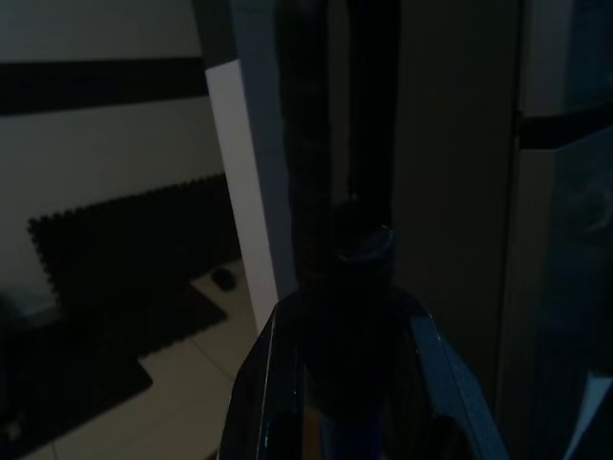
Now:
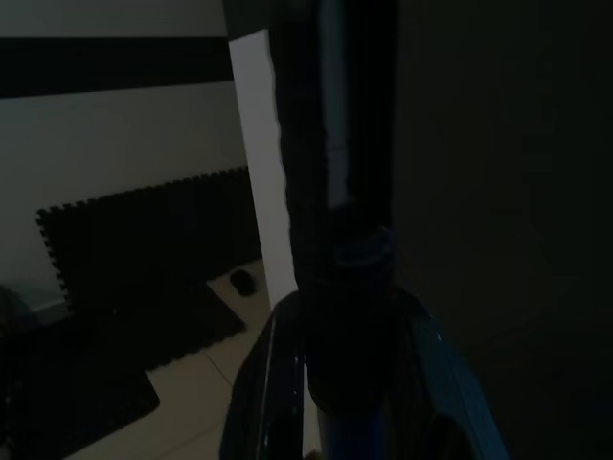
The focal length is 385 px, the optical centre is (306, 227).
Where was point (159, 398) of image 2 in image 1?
[152, 378]
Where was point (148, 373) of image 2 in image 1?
[140, 360]
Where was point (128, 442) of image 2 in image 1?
[129, 416]
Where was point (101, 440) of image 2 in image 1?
[103, 416]
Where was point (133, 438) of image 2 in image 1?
[133, 412]
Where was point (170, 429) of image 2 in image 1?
[165, 403]
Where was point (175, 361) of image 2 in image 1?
[165, 349]
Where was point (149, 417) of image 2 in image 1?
[146, 395]
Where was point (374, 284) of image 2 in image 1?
on the gripper
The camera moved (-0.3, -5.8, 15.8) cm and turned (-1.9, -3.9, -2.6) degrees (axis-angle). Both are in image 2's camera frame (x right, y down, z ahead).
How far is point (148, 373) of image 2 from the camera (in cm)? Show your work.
Match in image 1: (140, 360)
Lens distortion: small
Without the rotation = (140, 360) rotated by (1.9, 3.9, 2.6) degrees = (166, 336)
Parallax in y = 336 − 373 = -37 px
Pixels from centre = 336 − 227 = 109 px
Depth = (focal length × move down − pixels from centre × move ahead) ÷ parallax = (385 × (-5.8) − 109 × 15.8) ÷ (-37) = (-2233 − 1722.2) ÷ (-37) = -3955.2 ÷ (-37) = 106.9 cm
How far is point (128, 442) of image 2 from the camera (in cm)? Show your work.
Match in image 1: (129, 416)
Lens distortion: small
Without the rotation = (129, 416) rotated by (1.9, 3.9, 2.6) degrees = (155, 388)
Parallax in y = 388 − 442 = -54 px
Pixels from centre = 388 − 227 = 161 px
Depth = (focal length × move down − pixels from centre × move ahead) ÷ parallax = (385 × (-5.8) − 161 × 15.8) ÷ (-54) = (-2233 − 2543.8) ÷ (-54) = -4776.8 ÷ (-54) = 88.5 cm
